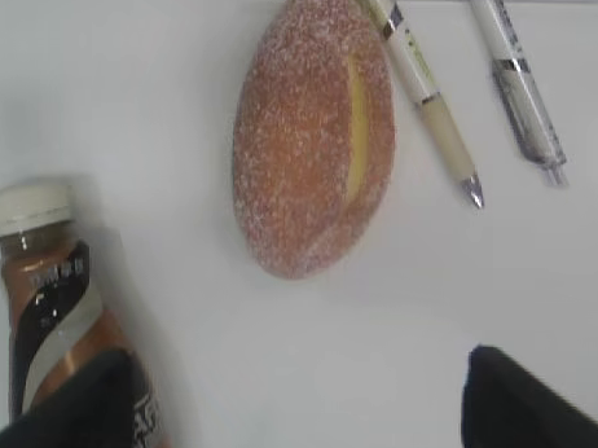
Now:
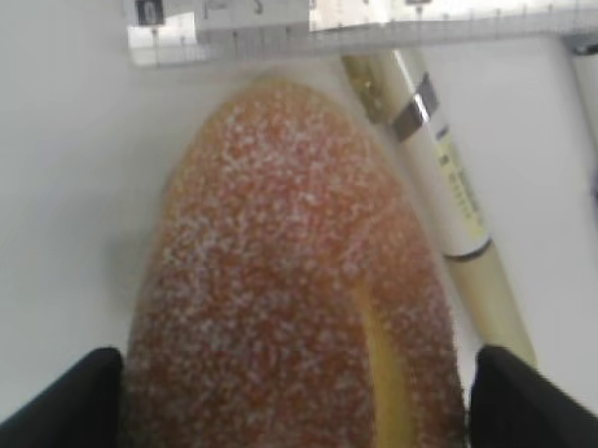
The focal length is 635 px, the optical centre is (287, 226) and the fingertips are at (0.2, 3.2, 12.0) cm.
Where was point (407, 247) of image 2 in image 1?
[371, 43]
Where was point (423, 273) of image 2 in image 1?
[378, 56]
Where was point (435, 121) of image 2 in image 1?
[402, 25]
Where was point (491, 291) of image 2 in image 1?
[442, 121]
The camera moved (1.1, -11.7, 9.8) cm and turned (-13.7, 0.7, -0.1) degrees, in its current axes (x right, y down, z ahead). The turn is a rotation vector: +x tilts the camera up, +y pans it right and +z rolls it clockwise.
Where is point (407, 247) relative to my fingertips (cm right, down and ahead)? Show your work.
In image 1: (371, 43)
Lens distortion: small
With the camera's turn undone = (371, 43) rotated by (13.7, -0.7, 0.1) degrees = (372, -137)
Disparity in y = -137 - 247 = -384 px
Pixels from centre = -137 - 226 = -363 px
Depth = (focal length × move down - pixels from centre × move ahead) / disparity = (635 × (-11.7) - (-363) × 9.8) / (-384) = (-7429.5 - (-3557.4)) / (-384) = -3872.1 / (-384) = 10.1 cm
Right of the camera = (x - centre x) × depth / focal length = (407 - 287) × 10.1 / 635 = 1.9 cm
Down from the camera = (y - centre y) × depth / focal length = (247 - 226) × 10.1 / 635 = 0.3 cm
From the fingertips = (right, down, depth) - fingertips = (1.9, 0.3, 10.1) - (0.2, 3.2, 12.0) = (1.7, -2.9, -1.9) cm
Between the fingers? no
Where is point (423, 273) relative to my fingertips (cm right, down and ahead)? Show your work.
In image 1: (378, 56)
Lens distortion: small
With the camera's turn undone = (378, 56) rotated by (13.7, -0.7, 0.1) degrees = (379, -121)
Disparity in y = -121 - 273 = -394 px
Pixels from centre = -121 - 226 = -347 px
Depth = (focal length × move down - pixels from centre × move ahead) / disparity = (635 × (-11.7) - (-347) × 9.8) / (-394) = (-7429.5 - (-3400.6)) / (-394) = -4028.9 / (-394) = 10.2 cm
Right of the camera = (x - centre x) × depth / focal length = (423 - 287) × 10.2 / 635 = 2.2 cm
Down from the camera = (y - centre y) × depth / focal length = (273 - 226) × 10.2 / 635 = 0.8 cm
From the fingertips = (right, down, depth) - fingertips = (2.2, 0.8, 10.2) - (0.2, 3.2, 12.0) = (2.0, -2.4, -1.8) cm
Between the fingers? no
